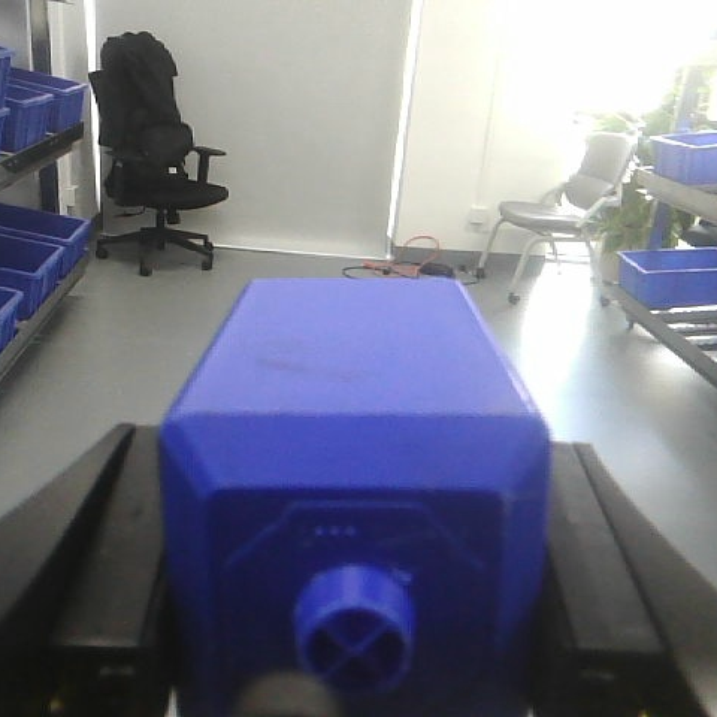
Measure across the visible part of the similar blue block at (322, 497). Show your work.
Actual span ≈ 4.1 cm
Endpoints: (163, 497), (547, 497)
Apparent span = 547 - 163 = 384 px
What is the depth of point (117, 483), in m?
0.095
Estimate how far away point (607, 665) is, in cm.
7.0
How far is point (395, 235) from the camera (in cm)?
399.1
